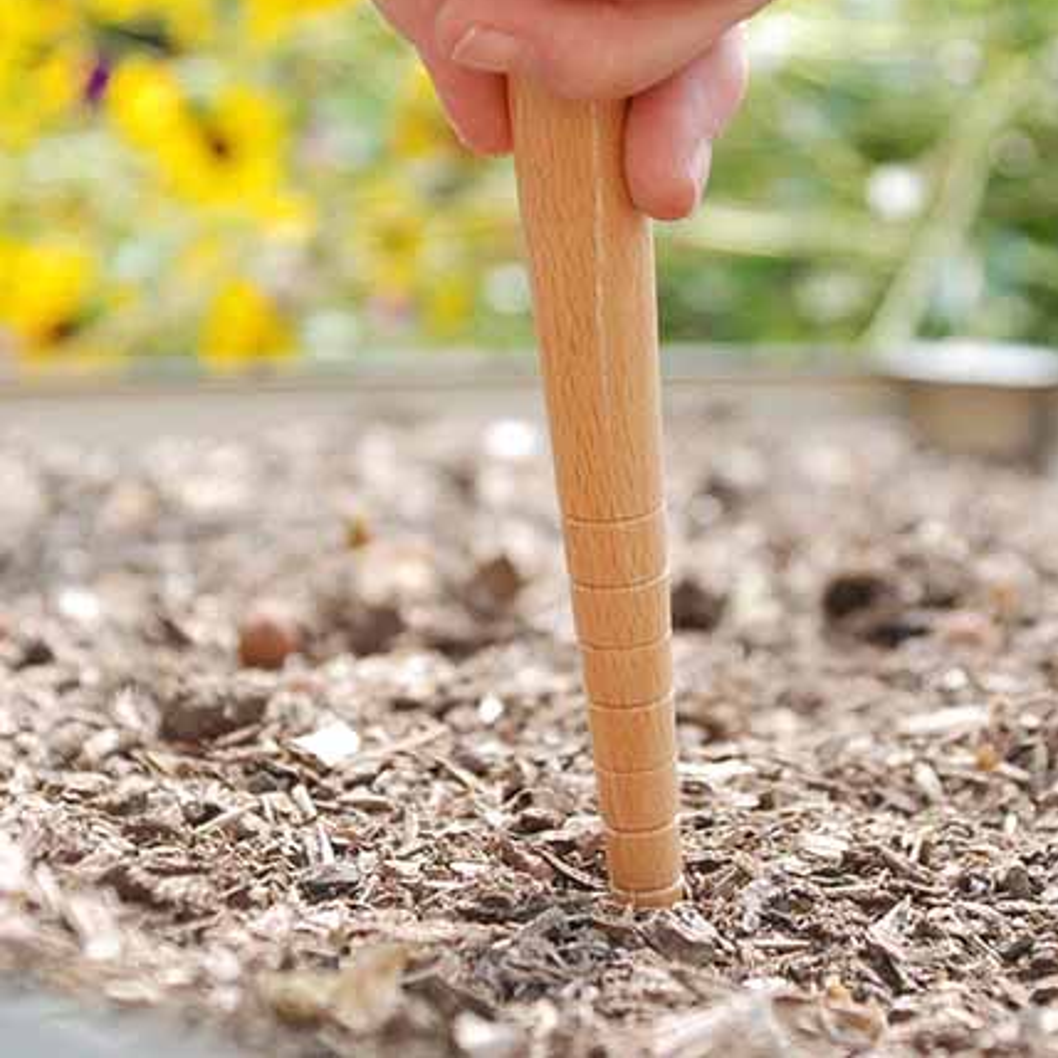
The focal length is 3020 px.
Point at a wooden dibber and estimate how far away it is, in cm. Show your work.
Location: (609, 468)
Endpoints: (572, 105), (653, 905)
Span in pixels = √((653 - 572)² + (905 - 105)²) = 804 px
Physical span ≈ 12.3 cm
Depth = focal length · physical span / span in pixels = 3020 · 12.3 / 804 = 46.2 cm
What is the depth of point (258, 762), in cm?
53.9
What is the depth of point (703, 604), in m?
0.670
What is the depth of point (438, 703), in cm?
58.9
